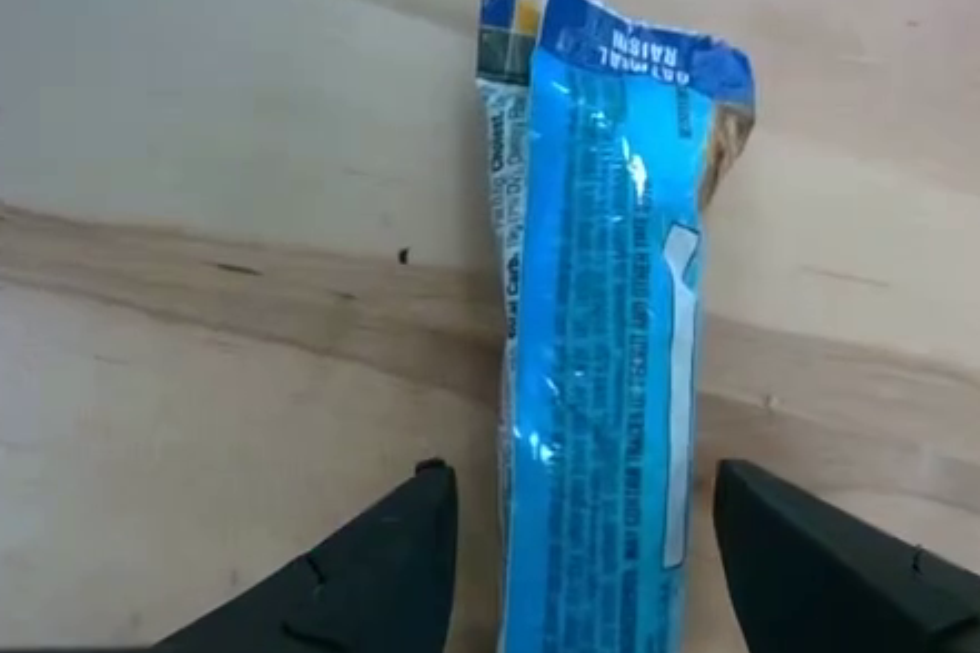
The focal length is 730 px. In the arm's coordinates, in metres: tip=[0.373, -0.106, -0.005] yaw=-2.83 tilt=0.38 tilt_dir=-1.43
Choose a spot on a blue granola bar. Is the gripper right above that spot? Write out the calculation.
Blue granola bar: at (603, 360)
Going straight down, the gripper lands at: (604, 500)
Gap right in the picture ≈ -0.003 m
Gap up in the picture ≈ 0.020 m
Picture right, in the arm's axes = (cos(yaw), sin(yaw)) = (cos(-2.83), sin(-2.83)) = (-0.952, -0.307)
Picture up, in the arm's axes = (-sin(yaw), cos(yaw)) = (0.307, -0.952)
Move = gap right × picture right + gap up × picture up = -0.003 × (-0.952, -0.307) + 0.020 × (0.307, -0.952) = (0.009, -0.018) m
New position = tip + move = (0.373, -0.106) + (0.009, -0.018) = (0.382, -0.124) m
Length of the move = √(0.009² + (-0.018)²) = 0.02012 m
Lined up (within 0.02 m)? 0.02012 ≥ 0.02, so no
